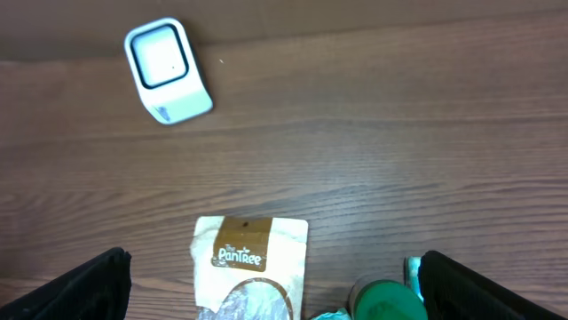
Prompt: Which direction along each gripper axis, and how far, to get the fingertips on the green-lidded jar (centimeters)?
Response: 9.4 centimeters right, then 15.9 centimeters down, then 11.6 centimeters forward

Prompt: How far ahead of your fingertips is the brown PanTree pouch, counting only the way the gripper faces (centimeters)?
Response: 19.3 centimeters

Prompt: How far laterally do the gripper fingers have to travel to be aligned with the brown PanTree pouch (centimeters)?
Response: 4.2 centimeters left

